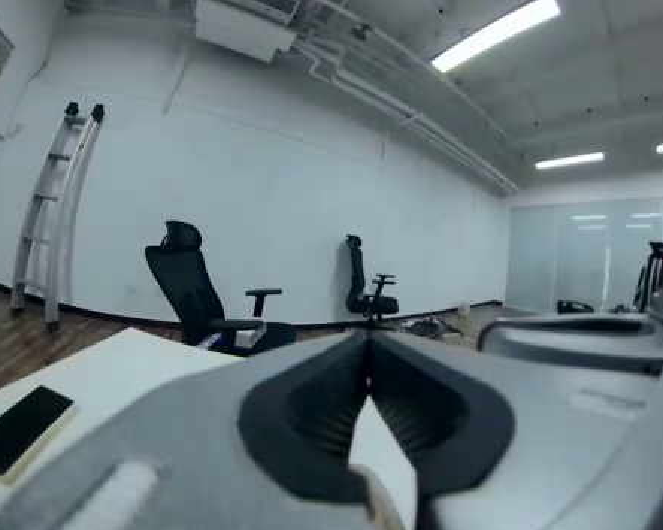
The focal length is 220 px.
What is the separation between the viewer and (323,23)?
140.2 cm

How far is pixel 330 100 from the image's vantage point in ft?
7.158

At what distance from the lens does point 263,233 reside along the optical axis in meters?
2.142

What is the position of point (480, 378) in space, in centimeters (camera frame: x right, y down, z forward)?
(5.0, 4.2, 6.7)

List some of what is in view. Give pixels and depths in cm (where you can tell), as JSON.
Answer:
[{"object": "black office chair", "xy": [194, 291], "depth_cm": 119.3}, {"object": "ladder", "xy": [53, 215]}]

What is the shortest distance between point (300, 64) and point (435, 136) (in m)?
1.927

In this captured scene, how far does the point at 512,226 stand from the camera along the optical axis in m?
3.864

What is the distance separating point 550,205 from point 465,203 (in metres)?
1.973

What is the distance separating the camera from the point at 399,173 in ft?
8.895

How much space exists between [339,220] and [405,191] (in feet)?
3.534

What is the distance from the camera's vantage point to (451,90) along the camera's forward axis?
2.245 metres

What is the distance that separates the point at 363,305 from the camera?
90.78 inches

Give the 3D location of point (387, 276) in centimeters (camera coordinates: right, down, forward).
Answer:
(63.7, 14.7, 253.9)

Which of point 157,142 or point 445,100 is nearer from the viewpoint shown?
point 157,142

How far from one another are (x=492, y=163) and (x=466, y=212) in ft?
3.781

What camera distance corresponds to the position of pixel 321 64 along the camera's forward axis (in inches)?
68.84

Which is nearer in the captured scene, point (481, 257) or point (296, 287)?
point (296, 287)
